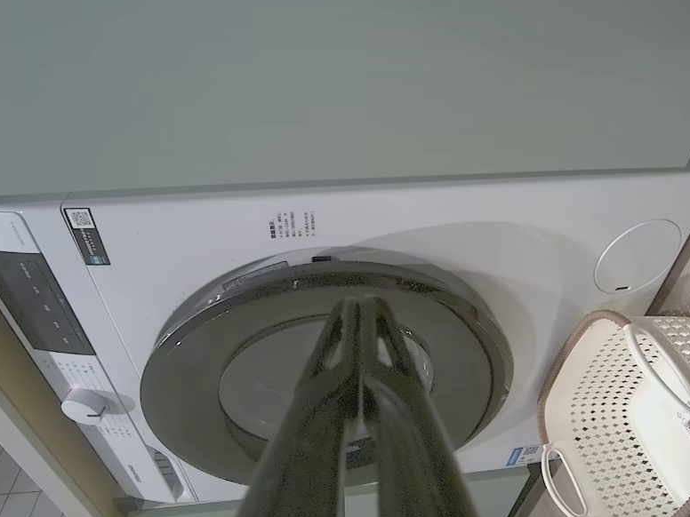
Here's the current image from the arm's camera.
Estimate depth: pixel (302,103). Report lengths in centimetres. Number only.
36.0

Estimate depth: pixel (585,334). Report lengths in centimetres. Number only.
53.7

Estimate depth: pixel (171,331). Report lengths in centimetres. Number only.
46.0

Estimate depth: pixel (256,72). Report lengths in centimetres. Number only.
34.2

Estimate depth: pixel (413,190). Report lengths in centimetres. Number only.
41.7

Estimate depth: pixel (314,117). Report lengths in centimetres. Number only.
36.7

